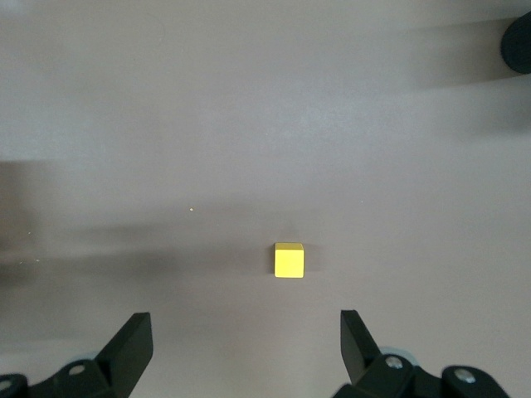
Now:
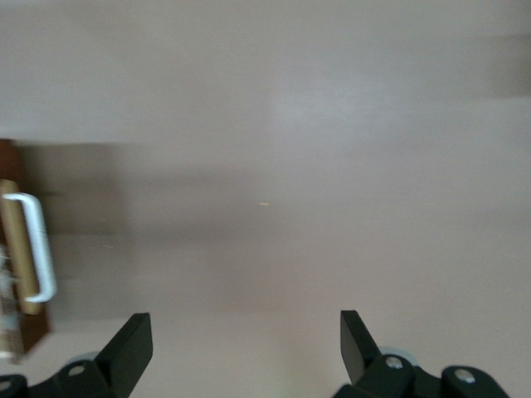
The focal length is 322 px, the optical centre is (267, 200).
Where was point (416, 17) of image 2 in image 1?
[327, 15]
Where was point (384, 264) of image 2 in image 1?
[319, 267]
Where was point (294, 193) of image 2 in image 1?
[220, 197]
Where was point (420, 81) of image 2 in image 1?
[337, 77]
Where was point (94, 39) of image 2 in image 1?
[11, 53]
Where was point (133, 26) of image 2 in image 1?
[50, 39]
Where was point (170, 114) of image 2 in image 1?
[91, 123]
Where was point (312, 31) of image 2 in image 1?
[225, 35]
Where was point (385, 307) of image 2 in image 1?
[325, 313]
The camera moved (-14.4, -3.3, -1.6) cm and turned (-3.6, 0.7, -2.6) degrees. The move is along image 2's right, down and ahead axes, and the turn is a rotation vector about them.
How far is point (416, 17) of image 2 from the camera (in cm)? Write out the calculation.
In image 1: (327, 15)
Lens distortion: small
Without the rotation = (327, 15) rotated by (3.6, -0.7, 2.6) degrees = (334, -9)
Shift in x = 334 - 416 = -82 px
Pixels from centre = 334 - 267 = 67 px
Depth = (focal length × move right - pixels from centre × move ahead) / shift = (322 × (-14.4) - 67 × (-1.6)) / (-82) = (-4636.8 - (-107.2)) / (-82) = -4529.6 / (-82) = 55.2 cm
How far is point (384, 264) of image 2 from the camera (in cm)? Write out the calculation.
In image 1: (319, 267)
Lens distortion: small
Without the rotation = (319, 267) rotated by (3.6, -0.7, 2.6) degrees = (312, 248)
Shift in x = 312 - 384 = -72 px
Pixels from centre = 312 - 267 = 45 px
Depth = (focal length × move right - pixels from centre × move ahead) / shift = (322 × (-14.4) - 45 × (-1.6)) / (-72) = (-4636.8 - (-72)) / (-72) = -4564.8 / (-72) = 63.4 cm
